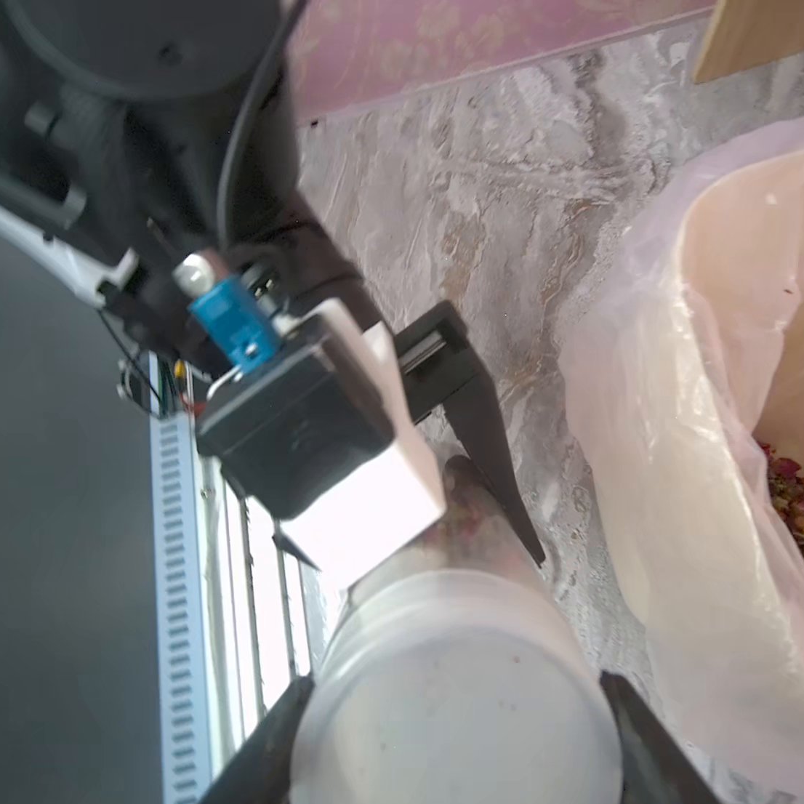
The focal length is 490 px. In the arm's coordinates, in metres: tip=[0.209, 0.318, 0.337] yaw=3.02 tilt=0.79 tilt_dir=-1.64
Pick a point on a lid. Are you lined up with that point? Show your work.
Lid: pixel (454, 763)
Spot straight below the gripper: (454, 707)
Offset right in the picture ~ 0.001 m
Offset up in the picture ~ -0.004 m
Picture right, in the arm's axes = (cos(yaw), sin(yaw)) = (cos(3.02), sin(3.02)) = (-0.993, 0.121)
Picture up, in the arm's axes = (-sin(yaw), cos(yaw)) = (-0.121, -0.993)
Move = offset right * picture right + offset up * picture up = 0.001 * (-0.993, 0.121) + (-0.004) * (-0.121, -0.993) = (-0.001, 0.004) m
Target = tip + move = (0.209, 0.318) + (-0.001, 0.004) = (0.208, 0.322) m
Length of the move = sqrt((-0.001)**2 + 0.004**2) = 0.004 m
Lined up (within 0.02 m)? 0.004 < 0.02, so yes
